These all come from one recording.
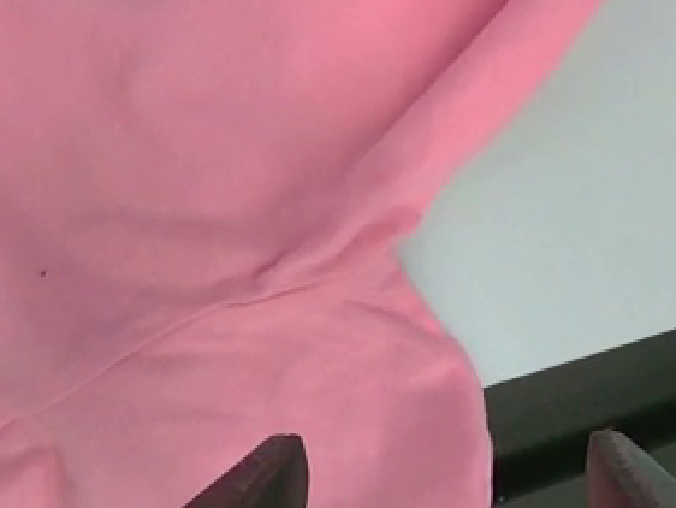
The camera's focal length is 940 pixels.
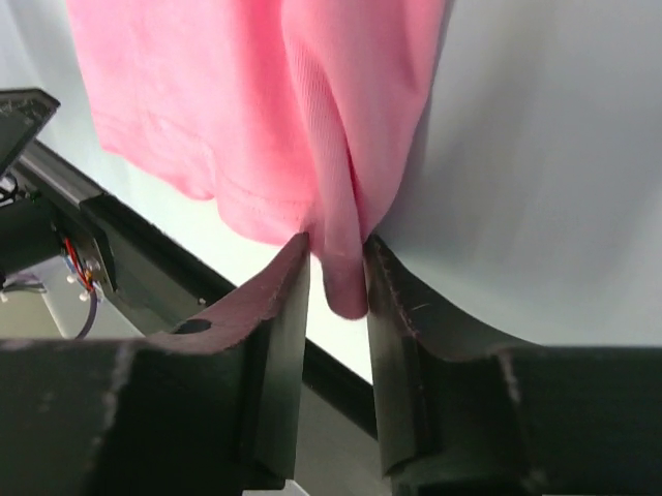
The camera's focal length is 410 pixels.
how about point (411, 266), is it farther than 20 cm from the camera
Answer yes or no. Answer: no
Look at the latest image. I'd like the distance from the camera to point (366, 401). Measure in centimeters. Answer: 20.8
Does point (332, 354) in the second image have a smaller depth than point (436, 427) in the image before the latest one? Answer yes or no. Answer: yes
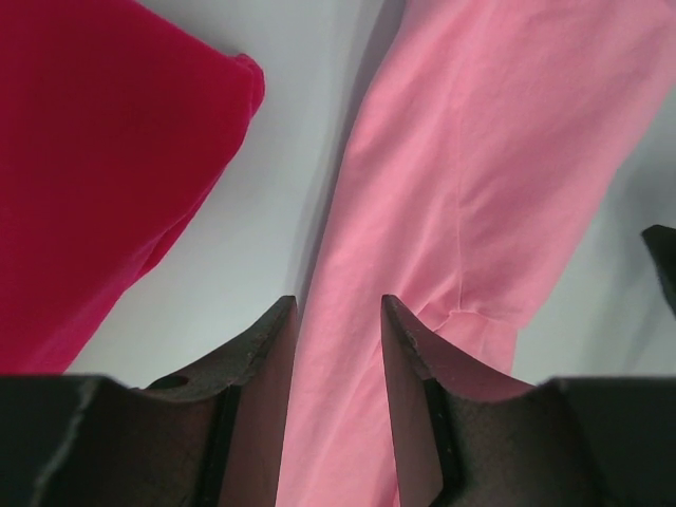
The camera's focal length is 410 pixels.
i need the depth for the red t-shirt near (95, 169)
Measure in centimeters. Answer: 13.4
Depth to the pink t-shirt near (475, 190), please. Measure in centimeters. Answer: 23.7
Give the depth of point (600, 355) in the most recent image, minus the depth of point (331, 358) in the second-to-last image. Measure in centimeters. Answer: 16.0
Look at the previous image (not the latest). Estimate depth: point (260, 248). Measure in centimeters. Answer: 21.5
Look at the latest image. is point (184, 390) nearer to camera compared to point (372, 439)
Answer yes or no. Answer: yes
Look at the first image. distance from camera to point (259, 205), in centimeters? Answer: 28.2
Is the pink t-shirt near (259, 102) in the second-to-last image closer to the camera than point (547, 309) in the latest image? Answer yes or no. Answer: yes
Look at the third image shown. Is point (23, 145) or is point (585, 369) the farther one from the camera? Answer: point (585, 369)
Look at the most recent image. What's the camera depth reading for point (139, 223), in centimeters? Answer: 14.4
